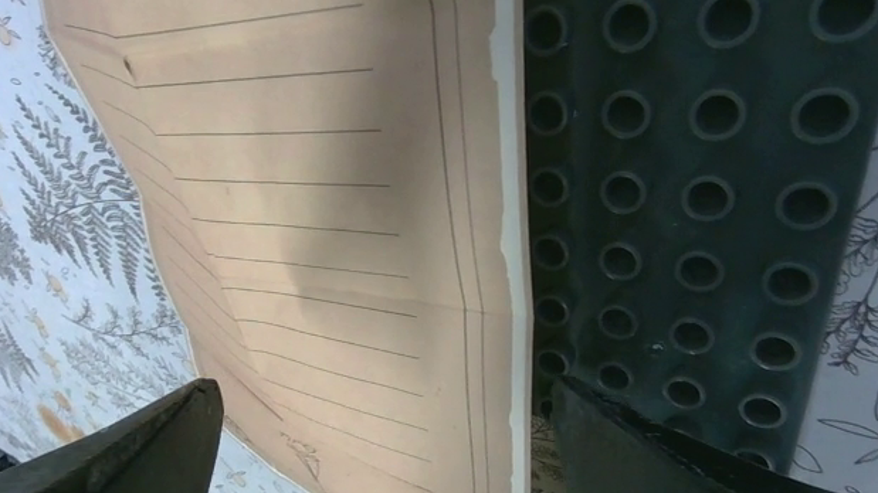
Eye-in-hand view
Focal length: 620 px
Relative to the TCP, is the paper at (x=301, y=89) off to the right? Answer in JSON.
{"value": false}
